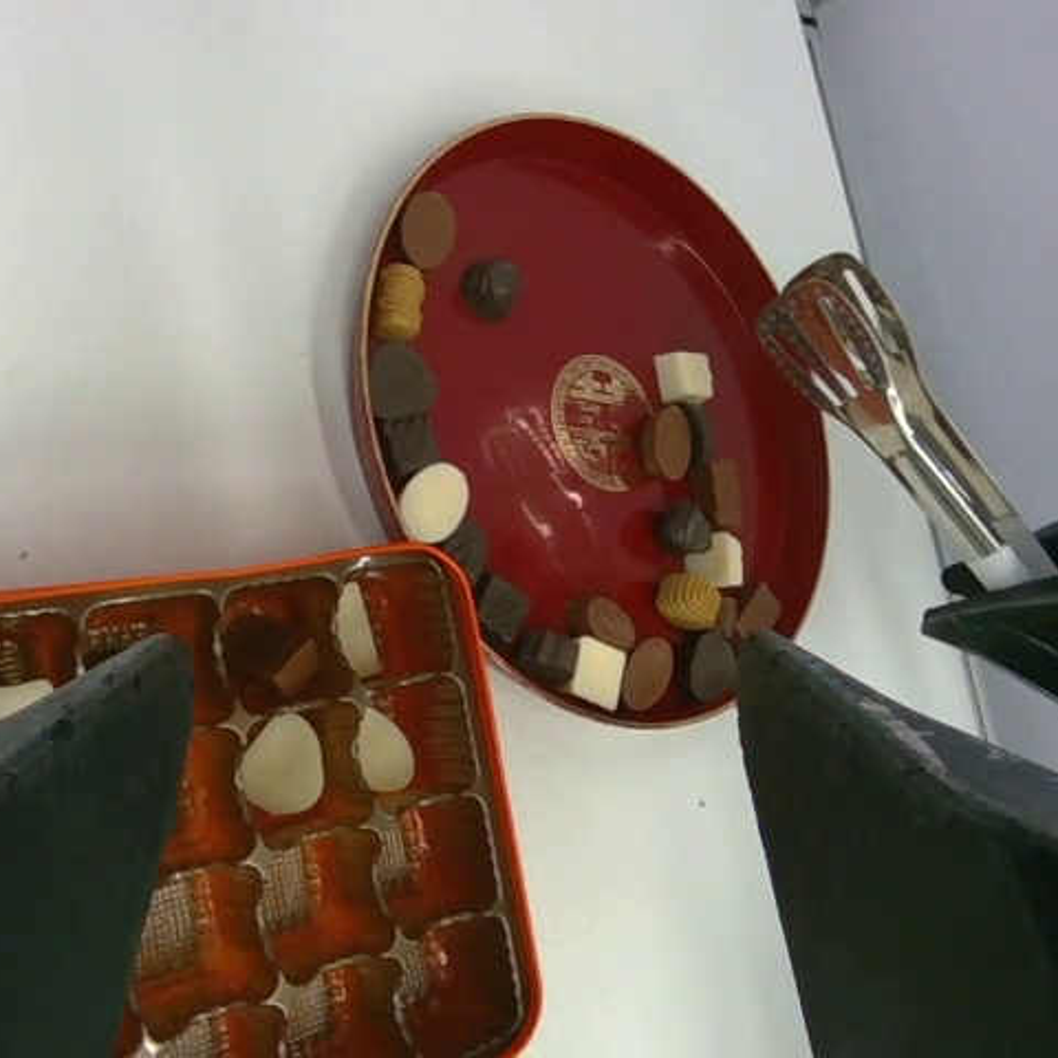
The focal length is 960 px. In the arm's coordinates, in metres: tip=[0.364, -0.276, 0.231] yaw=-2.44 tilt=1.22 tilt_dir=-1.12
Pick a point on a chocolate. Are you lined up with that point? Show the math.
Chocolate: pixel (402, 386)
Where the gripper would land if it went straight down: (106, 727)
Offset right in the picture ≈ 0.098 m
Offset up in the picture ≈ 0.138 m
Picture right, in the arm's axes = (cos(yaw), sin(yaw)) = (cos(-2.44), sin(-2.44)) = (-0.764, -0.645)
Picture up, in the arm's axes = (-sin(yaw), cos(yaw)) = (0.645, -0.764)
Move = offset right × picture right + offset up × picture up = 0.098 × (-0.764, -0.645) + 0.138 × (0.645, -0.764) = (0.014, -0.169) m
Goal = tip + move = (0.364, -0.276) + (0.014, -0.169) = (0.378, -0.445) m
Distance to move = √(0.014² + (-0.169)²) = 0.170 m
Lined up (within 0.02 m)? 0.170 ≥ 0.02, so no
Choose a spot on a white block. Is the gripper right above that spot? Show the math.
White block: pixel (591, 684)
Where the gripper would land if it went straight down: (106, 727)
Offset right in the picture ≈ 0.201 m
Offset up in the picture ≈ 0.024 m
Picture right, in the arm's axes = (cos(yaw), sin(yaw)) = (cos(-2.44), sin(-2.44)) = (-0.764, -0.645)
Picture up, in the arm's axes = (-sin(yaw), cos(yaw)) = (0.645, -0.764)
Move = offset right × picture right + offset up × picture up = 0.201 × (-0.764, -0.645) + 0.024 × (0.645, -0.764) = (-0.138, -0.148) m
Goal = tip + move = (0.364, -0.276) + (-0.138, -0.148) = (0.226, -0.424) m
Distance to move = √((-0.138)² + (-0.148)²) = 0.202 m
Lined up (within 0.02 m)? 0.202 ≥ 0.02, so no
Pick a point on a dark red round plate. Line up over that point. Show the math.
Dark red round plate: pixel (571, 203)
Where the gripper would land if it went straight down: (106, 727)
Offset right in the picture ≈ 0.204 m
Offset up in the picture ≈ 0.271 m
Picture right, in the arm's axes = (cos(yaw), sin(yaw)) = (cos(-2.44), sin(-2.44)) = (-0.764, -0.645)
Picture up, in the arm's axes = (-sin(yaw), cos(yaw)) = (0.645, -0.764)
Move = offset right × picture right + offset up × picture up = 0.204 × (-0.764, -0.645) + 0.271 × (0.645, -0.764) = (0.019, -0.339) m
Goal = tip + move = (0.364, -0.276) + (0.019, -0.339) = (0.383, -0.615) m
Distance to move = √(0.019² + (-0.339)²) = 0.340 m
Lined up before the move (within 0.02 m)? 0.340 ≥ 0.02, so no
